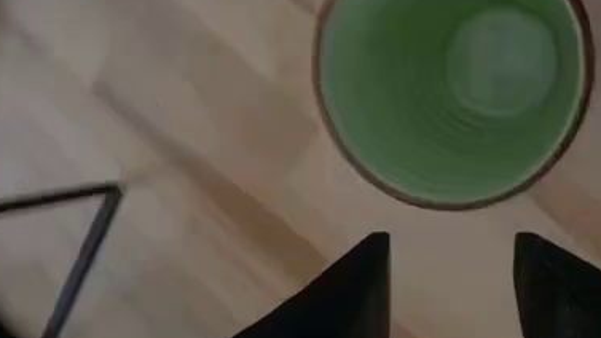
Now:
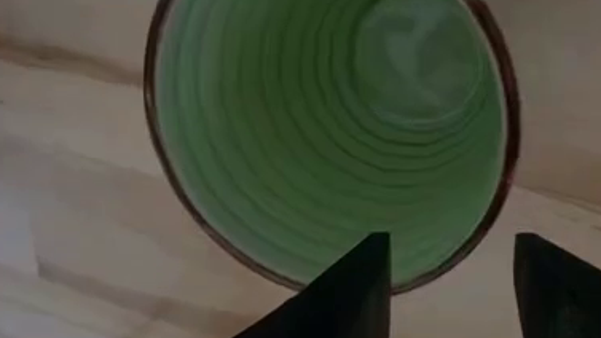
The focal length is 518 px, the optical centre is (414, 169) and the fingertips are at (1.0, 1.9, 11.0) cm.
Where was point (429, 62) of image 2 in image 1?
[507, 71]
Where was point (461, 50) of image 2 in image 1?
[535, 71]
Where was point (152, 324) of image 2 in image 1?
[167, 169]
